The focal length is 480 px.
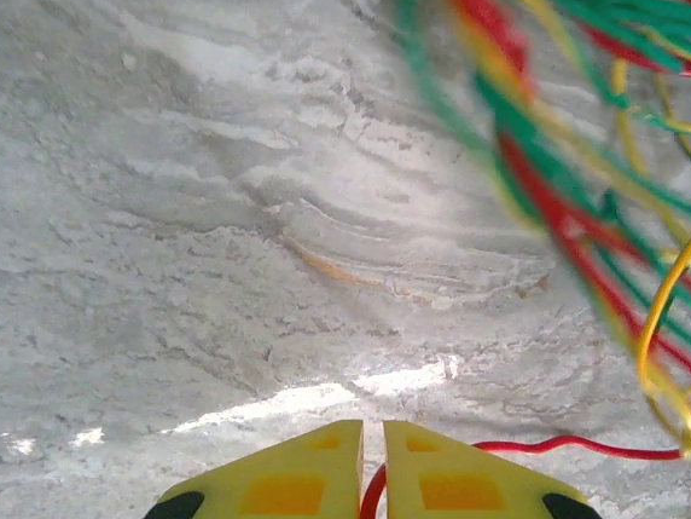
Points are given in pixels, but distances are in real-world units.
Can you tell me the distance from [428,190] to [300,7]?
50 millimetres

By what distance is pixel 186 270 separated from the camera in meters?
0.104

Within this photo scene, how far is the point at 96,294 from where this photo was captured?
0.099 metres

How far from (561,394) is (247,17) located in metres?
0.135

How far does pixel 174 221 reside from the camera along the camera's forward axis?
0.332ft

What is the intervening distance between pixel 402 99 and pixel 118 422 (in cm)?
9.7

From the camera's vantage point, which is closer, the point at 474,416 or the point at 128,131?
the point at 128,131

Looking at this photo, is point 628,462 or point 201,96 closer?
point 201,96

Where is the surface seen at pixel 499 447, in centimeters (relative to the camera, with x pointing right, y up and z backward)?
(4.6, -5.6, -13.9)

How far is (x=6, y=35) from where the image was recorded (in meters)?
0.087

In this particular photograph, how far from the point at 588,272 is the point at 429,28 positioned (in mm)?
83

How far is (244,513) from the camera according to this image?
0.198 feet

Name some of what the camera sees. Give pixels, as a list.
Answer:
- red strand [369, 514]

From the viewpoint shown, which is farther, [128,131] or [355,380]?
[355,380]

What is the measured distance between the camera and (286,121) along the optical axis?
10.4 centimetres

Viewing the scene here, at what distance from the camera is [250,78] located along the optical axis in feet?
0.329

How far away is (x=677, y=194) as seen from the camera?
0.143 m

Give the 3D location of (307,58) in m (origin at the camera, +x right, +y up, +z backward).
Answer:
(-0.008, 0.043, -0.103)
